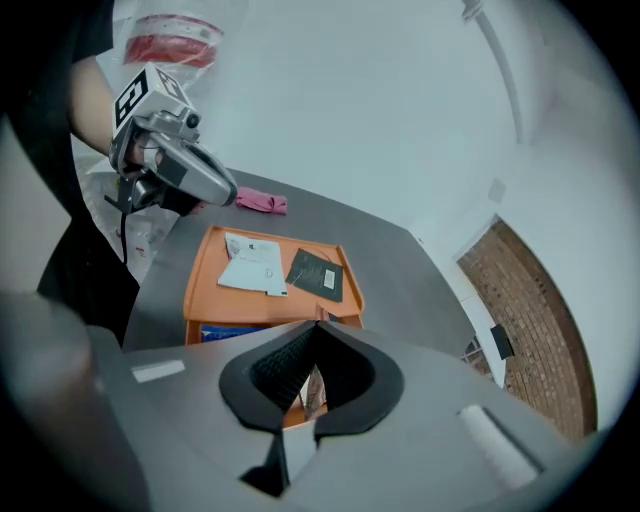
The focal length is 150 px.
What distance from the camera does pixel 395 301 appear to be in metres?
0.390

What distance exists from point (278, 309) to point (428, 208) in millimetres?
1109

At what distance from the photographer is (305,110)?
411 mm

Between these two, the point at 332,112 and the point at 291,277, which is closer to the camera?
the point at 291,277

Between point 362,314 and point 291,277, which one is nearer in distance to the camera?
point 291,277

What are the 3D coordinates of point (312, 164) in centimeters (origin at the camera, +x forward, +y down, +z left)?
(56.7, -34.7, 3.0)

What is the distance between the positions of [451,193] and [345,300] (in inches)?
45.39

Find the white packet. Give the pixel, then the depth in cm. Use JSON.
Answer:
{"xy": [250, 267], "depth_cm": 17.4}

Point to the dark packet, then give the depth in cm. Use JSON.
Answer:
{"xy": [318, 274], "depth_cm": 23.6}

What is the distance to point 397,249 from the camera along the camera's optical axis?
64.7cm

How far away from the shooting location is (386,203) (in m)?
0.786

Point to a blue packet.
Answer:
(225, 333)

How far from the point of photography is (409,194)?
0.767m

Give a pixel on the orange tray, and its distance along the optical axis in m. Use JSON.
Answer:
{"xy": [199, 269], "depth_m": 0.152}

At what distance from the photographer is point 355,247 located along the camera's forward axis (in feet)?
1.603

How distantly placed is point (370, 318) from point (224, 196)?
13.50 inches

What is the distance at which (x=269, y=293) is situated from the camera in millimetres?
174

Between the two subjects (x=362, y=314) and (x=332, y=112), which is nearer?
(x=362, y=314)

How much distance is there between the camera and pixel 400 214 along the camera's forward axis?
0.869 metres

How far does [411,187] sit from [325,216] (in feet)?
1.877

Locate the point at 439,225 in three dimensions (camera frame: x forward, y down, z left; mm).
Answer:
(1034, -198, -970)

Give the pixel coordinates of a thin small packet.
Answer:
(312, 391)
